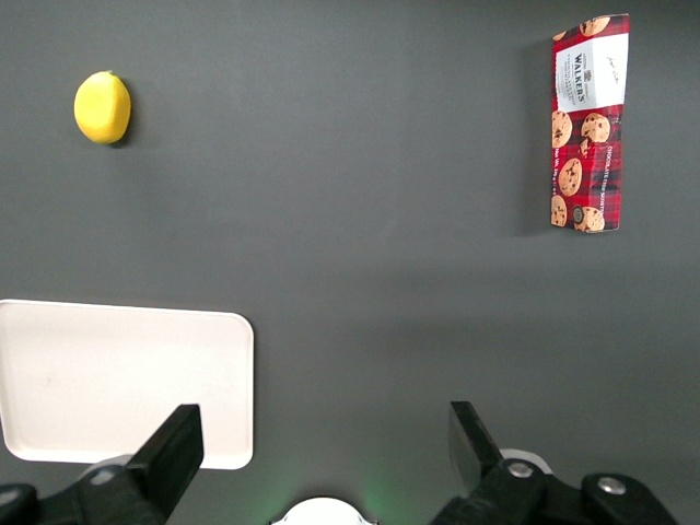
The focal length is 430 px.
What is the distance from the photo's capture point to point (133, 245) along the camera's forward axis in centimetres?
57.8

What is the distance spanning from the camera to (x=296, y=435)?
2.134ft

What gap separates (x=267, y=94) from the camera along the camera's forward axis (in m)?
0.53

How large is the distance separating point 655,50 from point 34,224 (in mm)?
839

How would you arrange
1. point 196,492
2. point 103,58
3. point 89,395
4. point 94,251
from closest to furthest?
point 103,58 < point 94,251 < point 89,395 < point 196,492

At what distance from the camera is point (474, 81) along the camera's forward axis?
53.6 cm

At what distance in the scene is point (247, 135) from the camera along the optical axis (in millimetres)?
546

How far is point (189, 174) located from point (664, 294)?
0.69 meters

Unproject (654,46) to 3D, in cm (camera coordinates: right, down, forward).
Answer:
(37.7, -27.8, 52.9)

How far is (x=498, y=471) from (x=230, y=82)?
21.50 inches

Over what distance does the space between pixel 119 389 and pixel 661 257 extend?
80.4 centimetres

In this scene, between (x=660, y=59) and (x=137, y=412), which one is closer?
(x=660, y=59)

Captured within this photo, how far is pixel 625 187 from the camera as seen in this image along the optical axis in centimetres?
57.0

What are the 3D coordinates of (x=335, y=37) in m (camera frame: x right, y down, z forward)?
(-0.022, -0.284, 0.520)

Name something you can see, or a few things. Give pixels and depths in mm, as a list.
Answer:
- red cookie box (590,123): 489 mm
- tray (98,372): 616 mm

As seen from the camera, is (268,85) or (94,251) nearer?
(268,85)

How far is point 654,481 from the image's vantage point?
26.90 inches

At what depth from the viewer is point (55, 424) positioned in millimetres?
634
